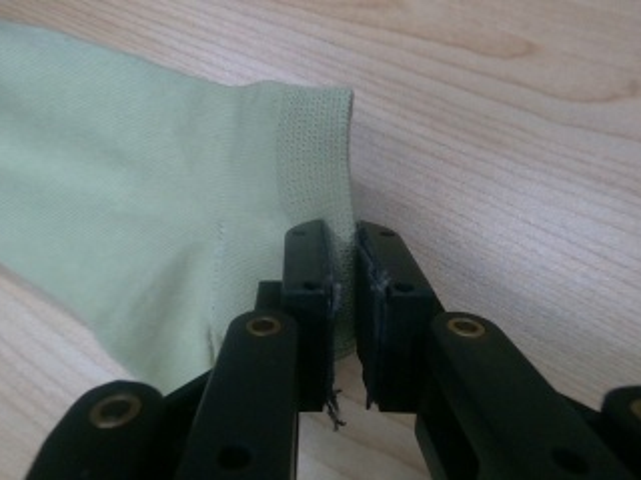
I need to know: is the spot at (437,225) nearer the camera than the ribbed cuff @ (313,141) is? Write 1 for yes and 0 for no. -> 0
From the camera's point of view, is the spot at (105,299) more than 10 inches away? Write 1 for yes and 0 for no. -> 0
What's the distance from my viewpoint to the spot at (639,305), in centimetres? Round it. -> 13 centimetres
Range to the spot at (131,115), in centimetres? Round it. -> 12 centimetres
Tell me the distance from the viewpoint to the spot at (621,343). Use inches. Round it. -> 5 inches
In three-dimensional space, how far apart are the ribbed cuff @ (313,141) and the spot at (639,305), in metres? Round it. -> 0.10 metres
